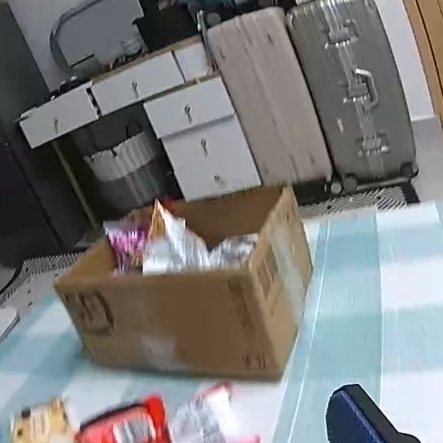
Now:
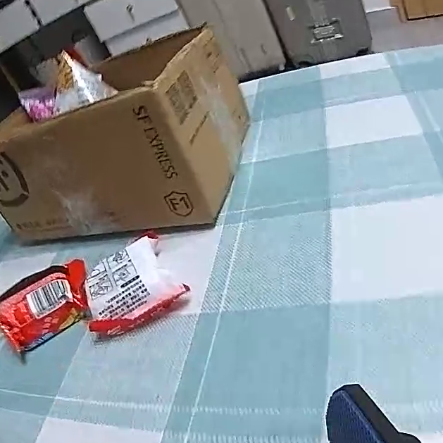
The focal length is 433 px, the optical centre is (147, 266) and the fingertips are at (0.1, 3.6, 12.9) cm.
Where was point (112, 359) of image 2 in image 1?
out of view
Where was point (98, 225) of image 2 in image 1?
[174, 365]
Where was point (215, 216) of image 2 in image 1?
[281, 372]
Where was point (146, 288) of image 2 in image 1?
[224, 437]
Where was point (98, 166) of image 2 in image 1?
[184, 319]
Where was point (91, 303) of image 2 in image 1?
out of view
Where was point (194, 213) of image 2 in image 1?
[264, 370]
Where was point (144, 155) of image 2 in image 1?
[230, 320]
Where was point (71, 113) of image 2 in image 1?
[171, 274]
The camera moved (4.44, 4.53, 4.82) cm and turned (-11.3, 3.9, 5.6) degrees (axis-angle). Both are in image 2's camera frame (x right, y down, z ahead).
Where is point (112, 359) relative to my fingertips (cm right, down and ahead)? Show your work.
Same point in image 1: out of view, so can't triangulate
Depth ~ 26.4 cm
Right of the camera = (x - centre x) * depth / focal length = (112 - 147) * 26.4 / 433 = -2.1 cm
Down from the camera = (y - centre y) * depth / focal length = (359 - 266) * 26.4 / 433 = 5.7 cm
From the fingertips = (right, down, depth) - fingertips = (-2.1, 5.7, 26.4) - (0.1, 3.6, 12.9) = (-2.2, 2.1, 13.5) cm
Would the fingertips close on that exact spot? no
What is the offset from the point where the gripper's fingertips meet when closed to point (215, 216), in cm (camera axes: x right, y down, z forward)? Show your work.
Same point in image 1: (281, 372)
Lens distortion: too large to triangulate
Depth ~ 31.1 cm
Right of the camera = (x - centre x) * depth / focal length = (215 - 147) * 31.1 / 433 = 4.9 cm
Down from the camera = (y - centre y) * depth / focal length = (216 - 266) * 31.1 / 433 = -3.6 cm
From the fingertips = (right, down, depth) - fingertips = (4.9, -3.6, 31.1) - (0.1, 3.6, 12.9) = (4.8, -7.2, 18.2) cm
Would the fingertips close on that exact spot? no
